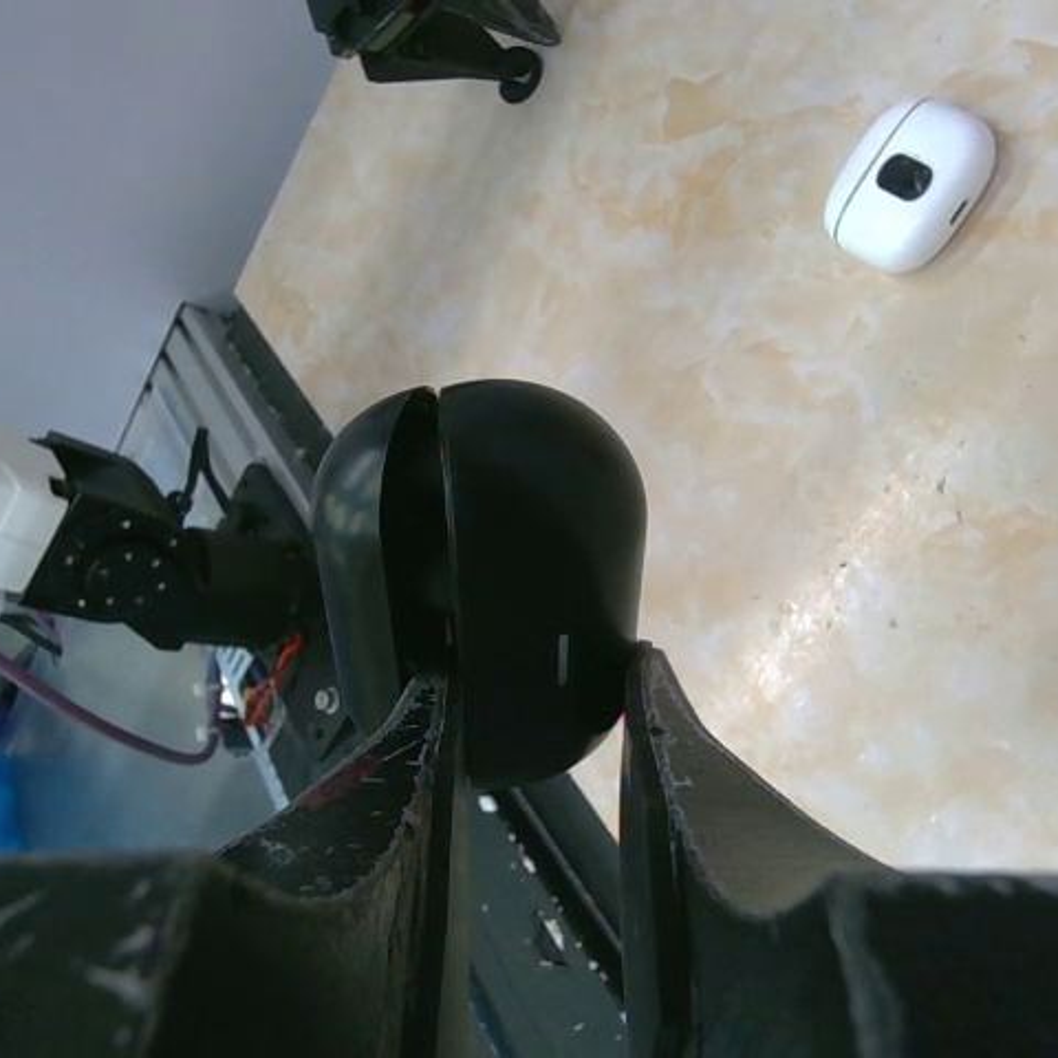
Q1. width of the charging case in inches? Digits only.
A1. 1.7

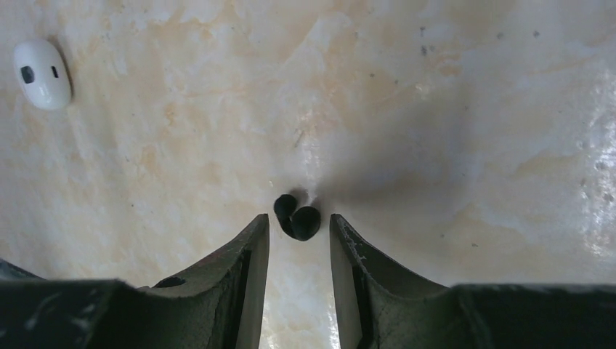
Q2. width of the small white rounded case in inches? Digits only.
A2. 1.5

